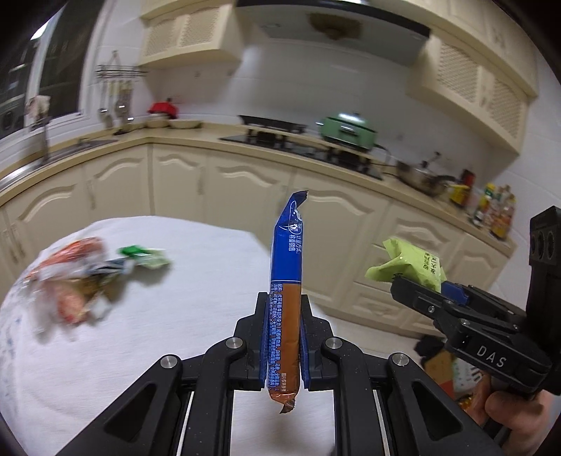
Seen from the camera, the blue wrapper at (286, 281) lies at a depth of 101 mm.
Depth comparison of the surface at (190, 96) and the surface at (227, 176): the farther is the surface at (190, 96).
The z-distance from the camera to the table at (196, 267) is 385 mm.
From the viewpoint of this photo, the surface at (446, 129) is 1096 mm away.
The surface at (243, 201) is at a depth of 1120 mm.
